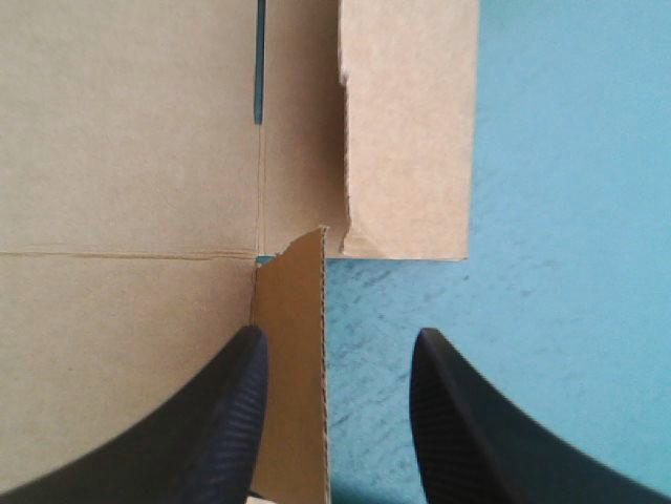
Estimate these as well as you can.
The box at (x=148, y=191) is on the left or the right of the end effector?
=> left
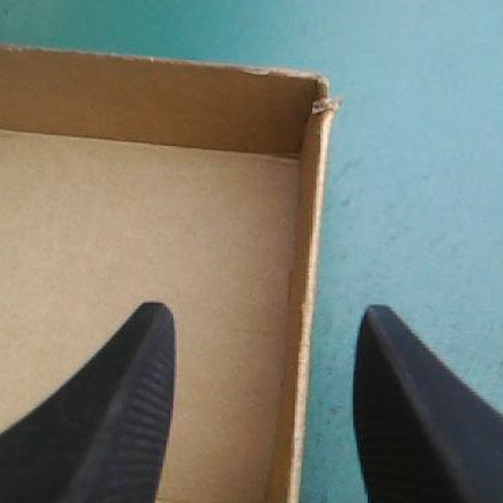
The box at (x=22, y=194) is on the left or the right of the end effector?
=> left
